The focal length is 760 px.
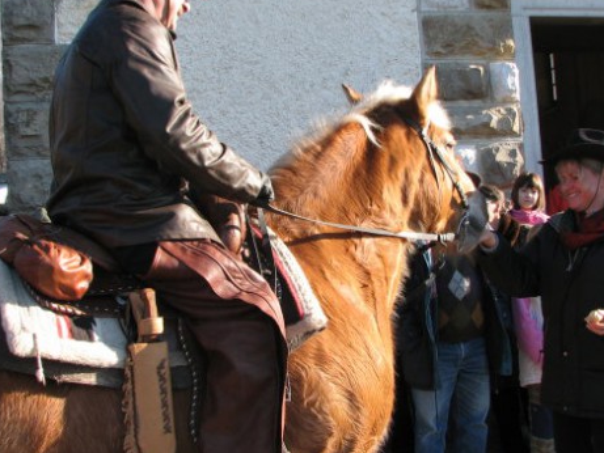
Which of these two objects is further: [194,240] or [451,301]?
[451,301]

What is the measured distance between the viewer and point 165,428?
2.52m

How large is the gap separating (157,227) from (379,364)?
3.44 feet

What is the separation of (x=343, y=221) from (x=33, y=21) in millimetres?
3299

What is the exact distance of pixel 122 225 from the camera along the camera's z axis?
2.62 m

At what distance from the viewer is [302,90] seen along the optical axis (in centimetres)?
588

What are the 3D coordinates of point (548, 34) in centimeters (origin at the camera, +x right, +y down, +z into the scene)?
(284, -222, 862)

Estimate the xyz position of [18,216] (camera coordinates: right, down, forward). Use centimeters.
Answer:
(-101, -4, 272)

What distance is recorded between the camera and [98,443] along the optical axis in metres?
2.49

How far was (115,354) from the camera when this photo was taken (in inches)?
99.1

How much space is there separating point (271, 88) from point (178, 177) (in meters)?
3.14

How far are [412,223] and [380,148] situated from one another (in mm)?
408

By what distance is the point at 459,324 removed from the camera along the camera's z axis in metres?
4.95

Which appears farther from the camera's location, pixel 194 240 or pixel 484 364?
pixel 484 364

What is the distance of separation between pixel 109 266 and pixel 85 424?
535mm

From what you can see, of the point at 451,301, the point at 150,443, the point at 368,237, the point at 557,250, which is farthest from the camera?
the point at 451,301

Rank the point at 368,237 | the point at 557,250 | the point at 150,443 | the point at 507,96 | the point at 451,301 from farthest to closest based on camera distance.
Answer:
the point at 507,96 > the point at 451,301 > the point at 557,250 > the point at 368,237 > the point at 150,443

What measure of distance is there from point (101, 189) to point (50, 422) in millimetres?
792

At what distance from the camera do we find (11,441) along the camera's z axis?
2.37m

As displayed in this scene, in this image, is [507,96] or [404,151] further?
[507,96]

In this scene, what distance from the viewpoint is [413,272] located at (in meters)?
4.99

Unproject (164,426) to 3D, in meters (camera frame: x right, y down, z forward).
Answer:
(-0.45, 0.66, 2.52)

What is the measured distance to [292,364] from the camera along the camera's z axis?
281cm
